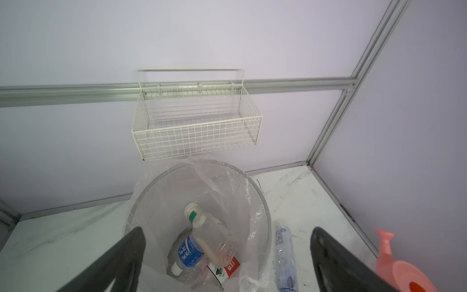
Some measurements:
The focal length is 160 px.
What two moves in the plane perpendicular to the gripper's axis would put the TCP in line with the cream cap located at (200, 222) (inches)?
2.8 in to the left, 10.5 in down.
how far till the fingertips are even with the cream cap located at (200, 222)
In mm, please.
About 230 mm.
